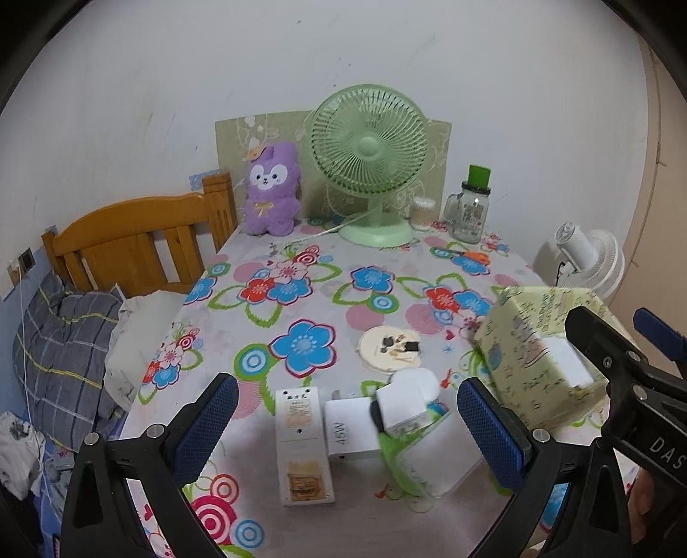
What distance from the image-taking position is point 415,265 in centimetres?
49.0

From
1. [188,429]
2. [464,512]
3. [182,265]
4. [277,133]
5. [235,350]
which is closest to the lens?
[188,429]

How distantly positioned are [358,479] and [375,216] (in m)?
0.509

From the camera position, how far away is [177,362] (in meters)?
0.289

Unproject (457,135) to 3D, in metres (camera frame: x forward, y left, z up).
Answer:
(0.548, -0.292, 0.430)

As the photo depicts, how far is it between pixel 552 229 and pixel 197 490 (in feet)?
3.699

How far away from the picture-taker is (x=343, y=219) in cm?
66.6

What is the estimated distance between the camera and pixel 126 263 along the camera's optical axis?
0.647m

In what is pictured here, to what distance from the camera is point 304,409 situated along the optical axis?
0.771 ft

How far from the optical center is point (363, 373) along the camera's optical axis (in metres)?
0.295

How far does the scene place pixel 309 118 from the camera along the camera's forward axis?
0.514m

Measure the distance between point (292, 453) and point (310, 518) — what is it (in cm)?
6.4

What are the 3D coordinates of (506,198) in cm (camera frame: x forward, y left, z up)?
(65.6, -48.7, 30.9)

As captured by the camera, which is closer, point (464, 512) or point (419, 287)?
point (464, 512)

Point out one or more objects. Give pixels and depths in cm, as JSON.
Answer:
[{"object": "long white power strip", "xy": [303, 447], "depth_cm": 20.4}, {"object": "round coaster", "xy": [391, 348], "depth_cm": 31.5}, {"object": "green lid", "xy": [479, 177], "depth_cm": 48.8}, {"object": "green desk fan", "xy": [369, 163], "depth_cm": 40.3}, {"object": "wooden bed", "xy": [129, 245], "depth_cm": 61.4}, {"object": "cotton-swab tub", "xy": [423, 213], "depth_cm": 59.9}]

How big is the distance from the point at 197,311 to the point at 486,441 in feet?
1.351

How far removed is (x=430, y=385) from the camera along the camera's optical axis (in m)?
0.261
